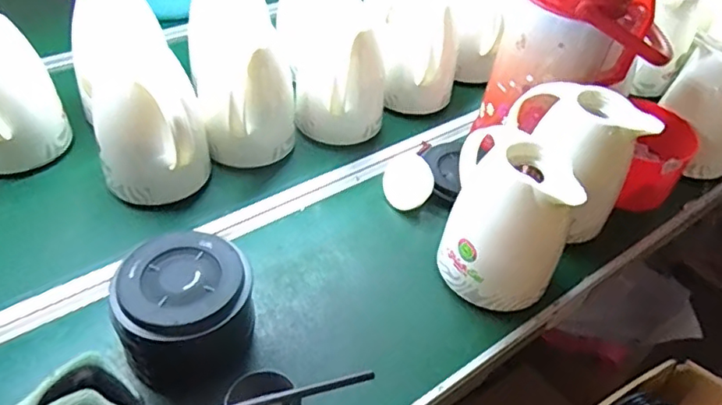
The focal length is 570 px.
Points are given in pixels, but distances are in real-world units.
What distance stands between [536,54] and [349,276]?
16.76 inches

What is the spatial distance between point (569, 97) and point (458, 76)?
364mm

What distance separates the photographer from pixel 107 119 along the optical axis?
751 millimetres

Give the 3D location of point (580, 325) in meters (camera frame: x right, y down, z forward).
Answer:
(0.494, 0.278, 1.273)

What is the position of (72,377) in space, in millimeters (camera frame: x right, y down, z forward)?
(-153, 93, 299)

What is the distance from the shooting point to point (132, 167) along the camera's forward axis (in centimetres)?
76.7

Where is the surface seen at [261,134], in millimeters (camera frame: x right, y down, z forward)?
(-151, -104, 859)

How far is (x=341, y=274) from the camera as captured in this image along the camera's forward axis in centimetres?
77.9

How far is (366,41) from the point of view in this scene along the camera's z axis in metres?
0.854

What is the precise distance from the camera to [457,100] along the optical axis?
1099mm

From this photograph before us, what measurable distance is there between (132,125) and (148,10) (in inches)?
8.78

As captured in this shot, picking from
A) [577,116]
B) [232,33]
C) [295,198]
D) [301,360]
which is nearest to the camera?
[301,360]

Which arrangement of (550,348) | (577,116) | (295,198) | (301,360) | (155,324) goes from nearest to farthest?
1. (155,324)
2. (301,360)
3. (577,116)
4. (295,198)
5. (550,348)

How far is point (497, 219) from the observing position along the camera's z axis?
2.199ft

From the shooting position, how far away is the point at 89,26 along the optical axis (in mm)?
780

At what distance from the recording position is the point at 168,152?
76.6 cm

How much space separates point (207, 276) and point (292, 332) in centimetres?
14.3

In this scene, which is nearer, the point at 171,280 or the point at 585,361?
the point at 171,280

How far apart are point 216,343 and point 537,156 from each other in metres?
0.445

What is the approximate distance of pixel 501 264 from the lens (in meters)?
0.702

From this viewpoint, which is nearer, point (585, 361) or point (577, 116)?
point (577, 116)

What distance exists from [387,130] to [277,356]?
0.482 m

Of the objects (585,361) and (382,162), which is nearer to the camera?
(382,162)
